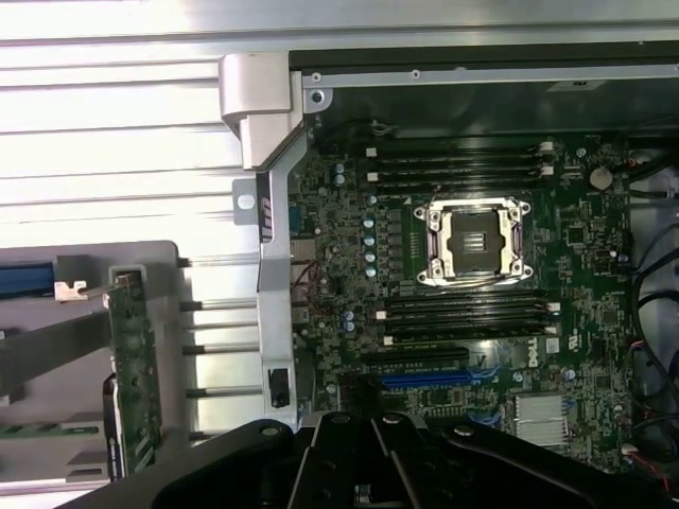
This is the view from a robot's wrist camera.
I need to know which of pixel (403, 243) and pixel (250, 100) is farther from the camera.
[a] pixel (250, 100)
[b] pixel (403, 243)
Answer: [b]
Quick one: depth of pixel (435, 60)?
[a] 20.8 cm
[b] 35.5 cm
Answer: [a]
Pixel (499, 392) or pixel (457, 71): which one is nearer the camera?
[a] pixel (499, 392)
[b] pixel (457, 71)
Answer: [b]
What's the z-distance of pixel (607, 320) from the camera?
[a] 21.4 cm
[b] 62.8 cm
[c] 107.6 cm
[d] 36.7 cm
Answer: [d]
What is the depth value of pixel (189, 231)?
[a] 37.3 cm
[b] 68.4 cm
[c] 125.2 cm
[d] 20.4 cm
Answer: [a]
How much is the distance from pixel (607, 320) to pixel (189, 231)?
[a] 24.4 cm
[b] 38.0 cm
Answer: [b]
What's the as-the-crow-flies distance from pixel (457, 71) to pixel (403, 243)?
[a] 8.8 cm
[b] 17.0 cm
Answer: [b]
